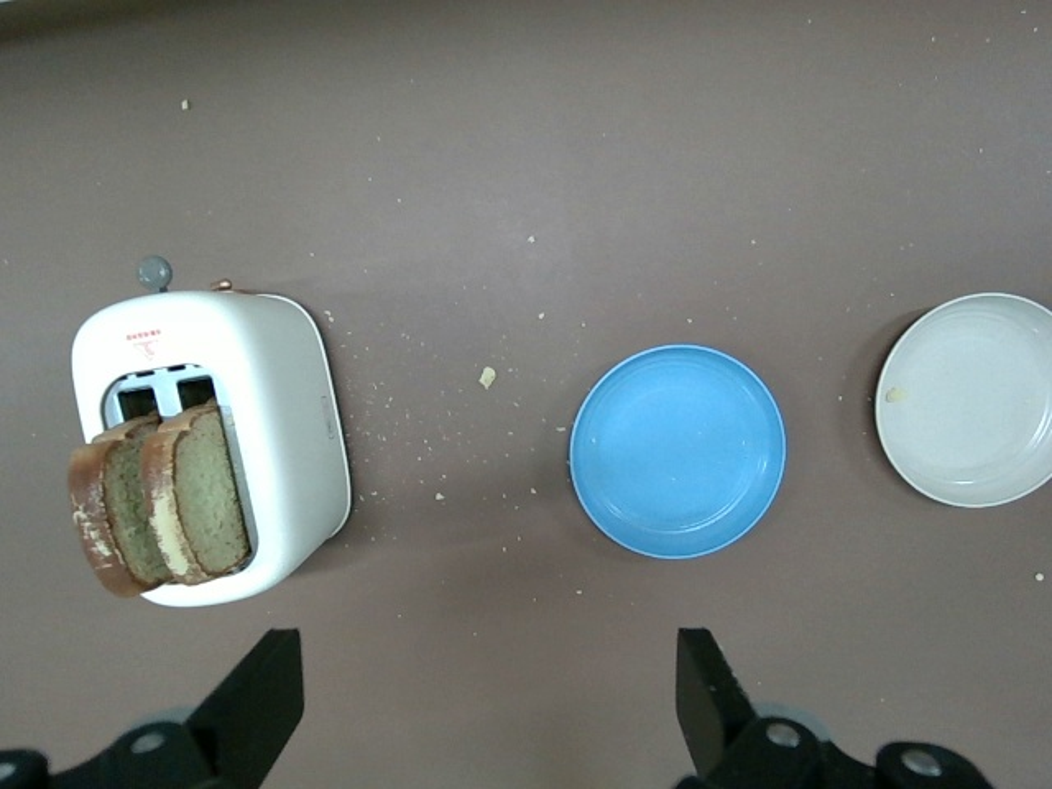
Input: width of the blue plate seen at <676, 447>?
Options: 19.9 cm | 39.6 cm | 10.0 cm
Output: 19.9 cm
Input: Camera-wise, the white toaster or the beige plate seen at <968, 401>, which is closer?
Options: the beige plate | the white toaster
Output: the white toaster
Input: From the camera, how far is the blue plate seen at <676, 447>?
Options: 59.8 cm | 34.5 cm
Output: 59.8 cm
